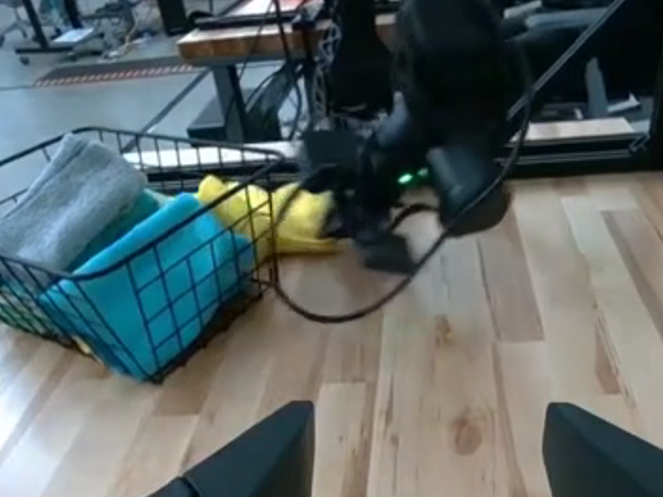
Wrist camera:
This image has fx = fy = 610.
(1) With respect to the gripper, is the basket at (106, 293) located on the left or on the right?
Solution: left
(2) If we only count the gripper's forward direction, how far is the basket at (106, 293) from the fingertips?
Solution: 33.7 cm
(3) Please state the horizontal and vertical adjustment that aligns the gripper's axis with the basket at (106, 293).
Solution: left 21.8 cm, then down 7.6 cm
